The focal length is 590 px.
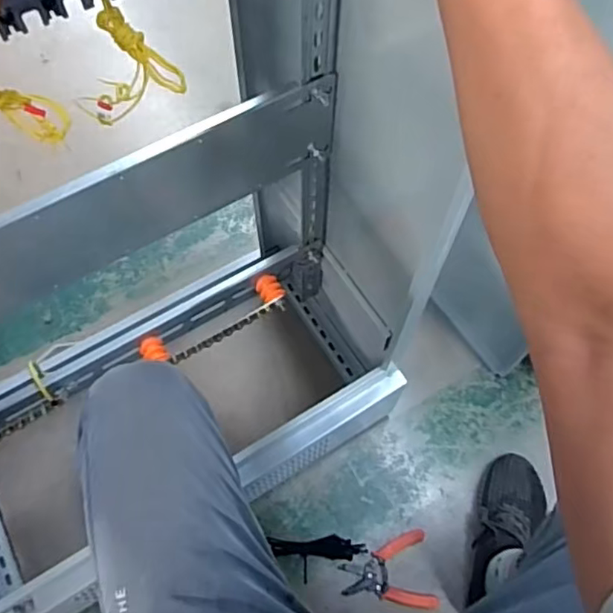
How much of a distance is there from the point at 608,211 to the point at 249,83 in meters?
0.592

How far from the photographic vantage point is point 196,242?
1.215 meters

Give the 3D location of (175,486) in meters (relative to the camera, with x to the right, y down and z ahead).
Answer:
(-0.133, 0.182, 0.598)

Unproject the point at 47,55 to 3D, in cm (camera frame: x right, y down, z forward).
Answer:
(-64.5, -62.6, 143.7)

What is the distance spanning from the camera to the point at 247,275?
0.871 meters

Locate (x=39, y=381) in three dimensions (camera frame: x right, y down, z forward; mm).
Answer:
(-351, 98, 768)

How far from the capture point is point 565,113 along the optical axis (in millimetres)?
262

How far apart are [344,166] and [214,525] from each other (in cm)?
43.5

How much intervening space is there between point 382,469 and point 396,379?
20.4cm

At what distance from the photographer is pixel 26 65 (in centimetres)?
140.6

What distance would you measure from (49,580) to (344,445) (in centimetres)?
49.3

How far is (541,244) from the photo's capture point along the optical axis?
0.939 feet

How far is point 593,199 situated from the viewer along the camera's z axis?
26.4 cm

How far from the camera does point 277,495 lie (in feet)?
3.334

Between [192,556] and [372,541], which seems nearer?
[192,556]

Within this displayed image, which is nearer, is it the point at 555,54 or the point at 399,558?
the point at 555,54

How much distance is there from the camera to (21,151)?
4.161ft

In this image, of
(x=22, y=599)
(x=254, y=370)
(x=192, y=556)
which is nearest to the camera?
(x=192, y=556)

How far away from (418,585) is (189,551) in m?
0.504

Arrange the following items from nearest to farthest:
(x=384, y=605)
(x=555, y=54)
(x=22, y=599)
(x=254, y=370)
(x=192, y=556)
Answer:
(x=555, y=54) < (x=192, y=556) < (x=22, y=599) < (x=384, y=605) < (x=254, y=370)

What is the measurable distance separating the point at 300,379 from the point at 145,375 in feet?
1.657

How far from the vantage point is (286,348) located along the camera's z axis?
109.6cm

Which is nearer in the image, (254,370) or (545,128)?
(545,128)
